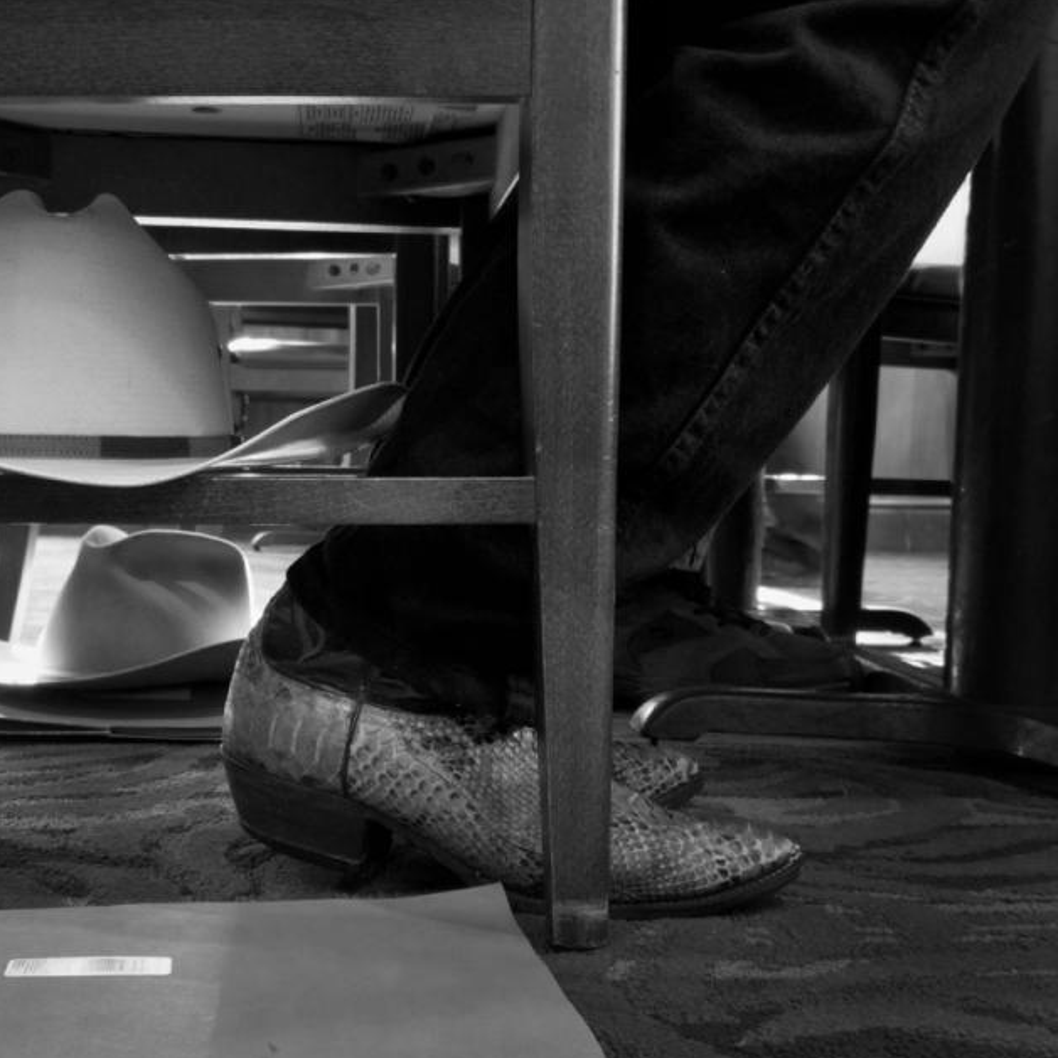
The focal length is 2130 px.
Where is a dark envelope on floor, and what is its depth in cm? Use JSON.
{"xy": [165, 1008], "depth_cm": 88.7}
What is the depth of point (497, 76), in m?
0.963
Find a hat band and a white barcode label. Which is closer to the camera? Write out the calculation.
Hat band: at (81, 445), depth: about 112.6 cm
White barcode label: at (91, 966), depth: about 92.6 cm
Depths: 92.6 < 112.6
Answer: white barcode label
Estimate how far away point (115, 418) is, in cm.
113.1
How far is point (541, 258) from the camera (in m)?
0.971
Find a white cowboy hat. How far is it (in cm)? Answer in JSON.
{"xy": [69, 363], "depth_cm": 113.1}
